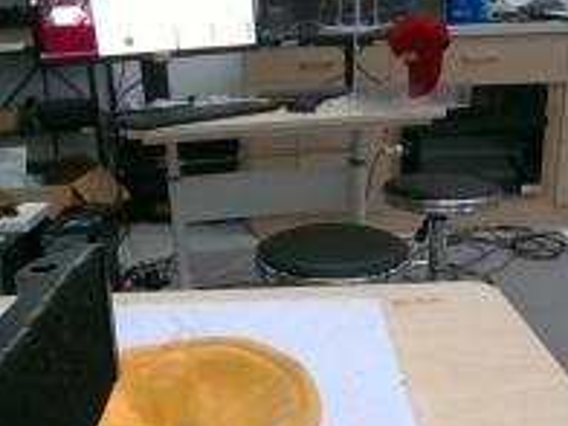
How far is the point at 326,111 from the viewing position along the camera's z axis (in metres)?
1.694

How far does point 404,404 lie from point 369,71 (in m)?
1.949

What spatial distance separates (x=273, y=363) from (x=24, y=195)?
8.839ft

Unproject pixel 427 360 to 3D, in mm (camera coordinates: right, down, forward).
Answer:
(98, 101, 424)

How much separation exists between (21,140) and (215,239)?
1.241 metres

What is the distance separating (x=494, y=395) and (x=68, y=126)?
305.3 centimetres

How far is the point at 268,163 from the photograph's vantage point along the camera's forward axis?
275.0 centimetres

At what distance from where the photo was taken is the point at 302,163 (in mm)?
2745

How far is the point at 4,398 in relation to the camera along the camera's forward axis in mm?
68

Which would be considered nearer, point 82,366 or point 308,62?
point 82,366

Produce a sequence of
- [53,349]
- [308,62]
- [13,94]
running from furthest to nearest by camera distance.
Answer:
[13,94] > [308,62] > [53,349]

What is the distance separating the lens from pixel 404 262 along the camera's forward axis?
126.5 centimetres

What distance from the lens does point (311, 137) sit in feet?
8.942

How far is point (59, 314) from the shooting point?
0.083m

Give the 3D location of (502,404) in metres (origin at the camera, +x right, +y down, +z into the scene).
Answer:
(0.130, 0.114, 0.368)

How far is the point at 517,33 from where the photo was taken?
264.5 cm

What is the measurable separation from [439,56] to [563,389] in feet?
4.416

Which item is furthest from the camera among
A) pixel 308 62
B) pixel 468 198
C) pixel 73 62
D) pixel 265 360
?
pixel 308 62

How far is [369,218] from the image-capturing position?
8.966 ft

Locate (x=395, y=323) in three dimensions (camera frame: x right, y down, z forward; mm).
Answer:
(86, 85, 482)

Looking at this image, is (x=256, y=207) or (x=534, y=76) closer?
(x=256, y=207)

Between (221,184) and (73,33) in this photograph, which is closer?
(73,33)

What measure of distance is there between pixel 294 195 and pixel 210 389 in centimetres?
187.9
